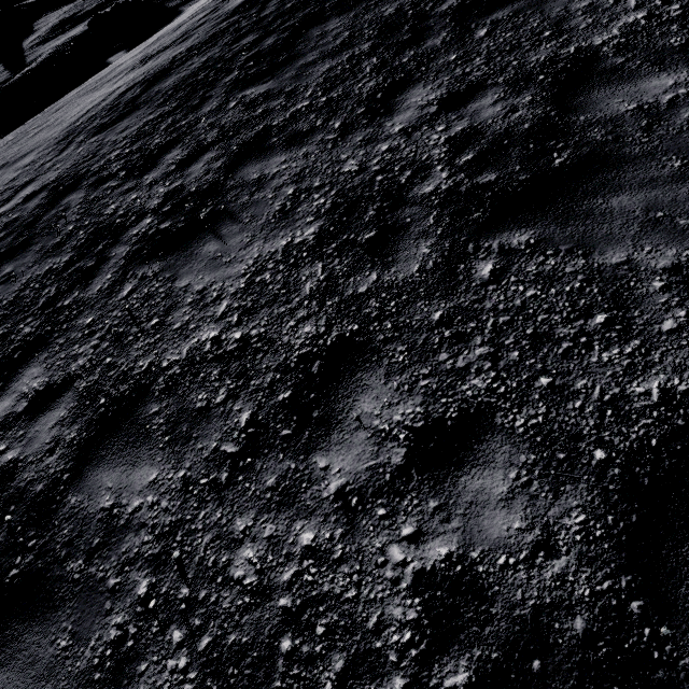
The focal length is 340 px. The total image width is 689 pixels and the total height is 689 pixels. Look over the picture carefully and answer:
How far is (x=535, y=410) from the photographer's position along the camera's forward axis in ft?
7.32

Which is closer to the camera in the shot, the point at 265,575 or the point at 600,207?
the point at 265,575

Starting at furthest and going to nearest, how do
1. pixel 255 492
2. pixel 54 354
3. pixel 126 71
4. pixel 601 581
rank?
pixel 126 71 → pixel 54 354 → pixel 255 492 → pixel 601 581

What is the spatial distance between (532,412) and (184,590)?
259 centimetres

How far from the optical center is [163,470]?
283cm

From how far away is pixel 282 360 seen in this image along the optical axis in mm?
3031

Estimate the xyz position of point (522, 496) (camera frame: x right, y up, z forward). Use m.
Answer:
(1.05, -0.89, 2.02)

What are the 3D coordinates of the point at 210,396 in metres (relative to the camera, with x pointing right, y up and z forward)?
(-1.19, -0.46, 3.06)

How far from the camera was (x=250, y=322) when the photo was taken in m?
3.38

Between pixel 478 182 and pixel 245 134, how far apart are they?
3.94m

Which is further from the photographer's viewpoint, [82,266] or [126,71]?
[126,71]

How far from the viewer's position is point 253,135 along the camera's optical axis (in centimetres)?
531

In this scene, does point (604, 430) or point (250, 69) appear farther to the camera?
point (250, 69)

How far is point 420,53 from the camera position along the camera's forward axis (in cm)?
495

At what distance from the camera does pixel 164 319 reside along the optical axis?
3.82 meters

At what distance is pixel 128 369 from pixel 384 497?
293cm

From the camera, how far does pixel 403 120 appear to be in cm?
428

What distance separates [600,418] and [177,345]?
361 centimetres

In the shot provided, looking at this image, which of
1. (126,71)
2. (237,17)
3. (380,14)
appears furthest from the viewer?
(126,71)

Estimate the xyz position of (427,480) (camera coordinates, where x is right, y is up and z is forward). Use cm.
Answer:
(54, -87, 221)

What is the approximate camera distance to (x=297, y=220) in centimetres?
395

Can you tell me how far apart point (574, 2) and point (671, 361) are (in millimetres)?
5016

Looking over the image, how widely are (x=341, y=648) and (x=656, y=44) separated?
5.98 meters
